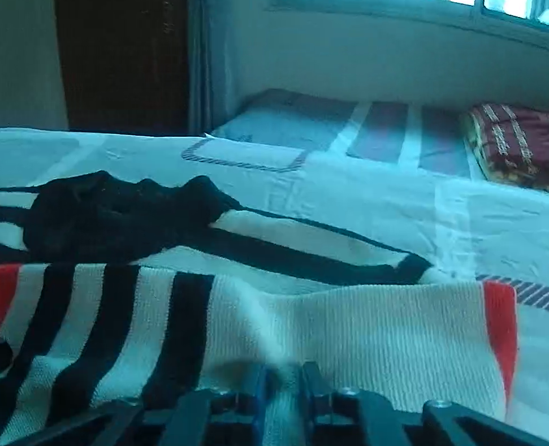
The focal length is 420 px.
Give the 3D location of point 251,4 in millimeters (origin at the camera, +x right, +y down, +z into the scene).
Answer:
(-101, -940, 1625)

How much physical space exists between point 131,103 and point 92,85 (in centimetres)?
27.0

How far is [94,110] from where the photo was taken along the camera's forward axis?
6.820ft

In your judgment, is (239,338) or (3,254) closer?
(239,338)

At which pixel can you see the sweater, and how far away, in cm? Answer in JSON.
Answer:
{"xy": [353, 328], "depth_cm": 16.6}

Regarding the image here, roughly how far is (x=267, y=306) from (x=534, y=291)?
15.3 centimetres

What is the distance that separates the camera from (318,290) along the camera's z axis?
204 millimetres

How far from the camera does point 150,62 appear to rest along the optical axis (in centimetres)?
187.4

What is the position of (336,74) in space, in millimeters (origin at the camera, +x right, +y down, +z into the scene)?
(252, -632, 1686)

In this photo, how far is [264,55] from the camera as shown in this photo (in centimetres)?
172.2

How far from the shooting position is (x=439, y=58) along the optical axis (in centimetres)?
153.9

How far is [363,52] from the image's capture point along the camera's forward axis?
1.619 meters

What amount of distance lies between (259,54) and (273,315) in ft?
5.690

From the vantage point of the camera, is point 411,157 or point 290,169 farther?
point 411,157

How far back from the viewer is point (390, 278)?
208 mm

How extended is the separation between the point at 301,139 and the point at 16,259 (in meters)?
1.065

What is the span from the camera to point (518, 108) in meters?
1.237

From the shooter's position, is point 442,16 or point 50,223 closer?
point 50,223
